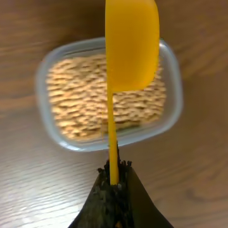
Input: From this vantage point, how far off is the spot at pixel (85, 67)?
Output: About 9.2 inches.
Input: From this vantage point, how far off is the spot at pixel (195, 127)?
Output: About 13.4 inches.
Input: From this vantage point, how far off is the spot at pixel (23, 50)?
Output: About 10.5 inches.
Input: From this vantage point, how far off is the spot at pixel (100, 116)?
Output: About 9.5 inches.
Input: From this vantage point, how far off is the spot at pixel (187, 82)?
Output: About 13.0 inches.
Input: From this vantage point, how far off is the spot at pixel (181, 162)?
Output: About 13.3 inches.
